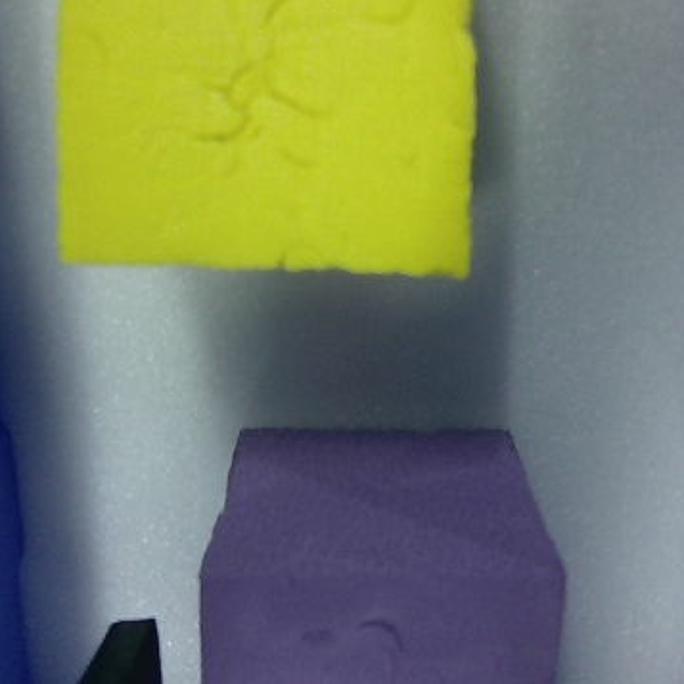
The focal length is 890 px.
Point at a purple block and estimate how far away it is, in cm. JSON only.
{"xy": [382, 571], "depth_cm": 13.7}
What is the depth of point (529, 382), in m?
0.184
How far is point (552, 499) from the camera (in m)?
0.191
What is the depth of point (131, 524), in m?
0.194
